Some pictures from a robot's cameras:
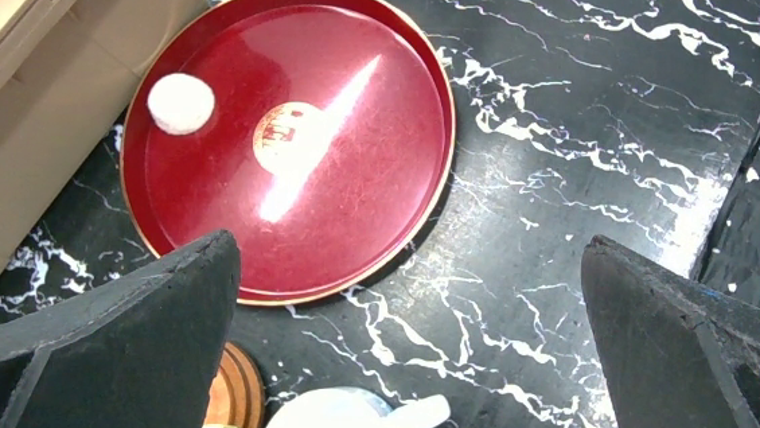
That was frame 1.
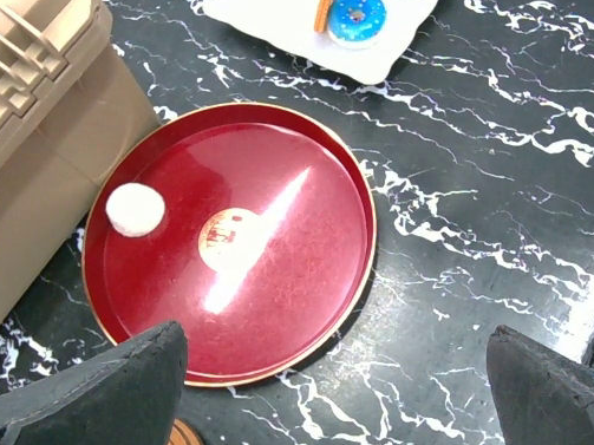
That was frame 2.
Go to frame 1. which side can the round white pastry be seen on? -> Left.
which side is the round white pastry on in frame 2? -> Left.
